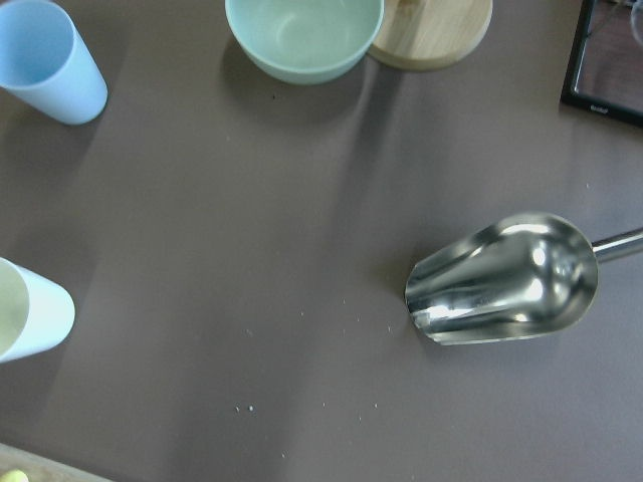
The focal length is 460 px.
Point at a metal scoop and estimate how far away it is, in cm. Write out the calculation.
Pixel: (534, 248)
Edge pixels: (517, 213), (533, 336)
Apparent size = √((533 - 517)² + (336 - 213)²) = 124 px
Actual size ≈ 9.9 cm
Depth = focal length × actual size / apparent size = 460 × 9.9 / 124 = 36.7 cm
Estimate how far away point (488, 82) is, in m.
0.453
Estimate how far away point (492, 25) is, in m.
0.467
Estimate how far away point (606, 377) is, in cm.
39.9
